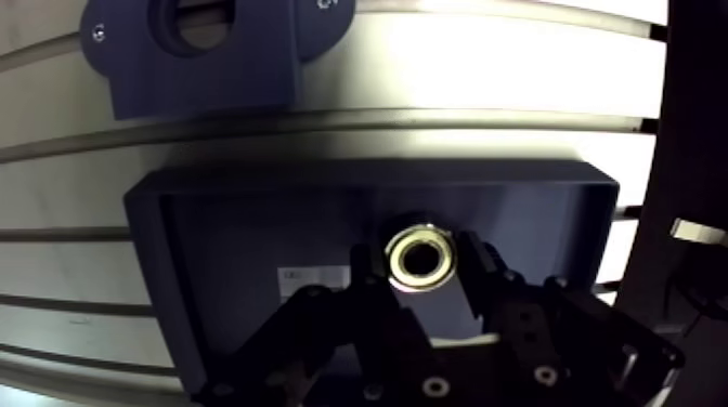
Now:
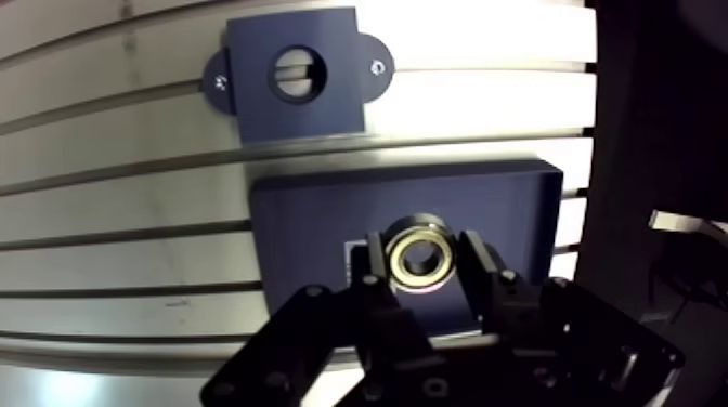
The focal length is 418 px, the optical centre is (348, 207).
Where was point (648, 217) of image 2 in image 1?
[670, 225]
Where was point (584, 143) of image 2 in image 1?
[643, 142]
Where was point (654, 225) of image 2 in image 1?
[676, 234]
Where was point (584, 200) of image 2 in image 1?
[635, 223]
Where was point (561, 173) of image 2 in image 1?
[616, 186]
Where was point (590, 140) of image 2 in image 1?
[652, 138]
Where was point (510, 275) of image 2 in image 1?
on the gripper
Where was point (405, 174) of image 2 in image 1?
[367, 174]
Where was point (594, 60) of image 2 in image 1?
[664, 21]
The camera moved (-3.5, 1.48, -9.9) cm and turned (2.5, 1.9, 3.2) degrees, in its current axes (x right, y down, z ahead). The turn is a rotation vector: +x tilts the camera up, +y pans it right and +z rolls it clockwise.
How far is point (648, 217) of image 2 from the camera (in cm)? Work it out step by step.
Same point in image 1: (670, 225)
Lens distortion: too large to triangulate
Depth: about 138.4 cm
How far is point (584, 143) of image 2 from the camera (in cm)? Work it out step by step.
Same point in image 1: (643, 142)
Lens distortion: too large to triangulate
Depth: about 28.1 cm
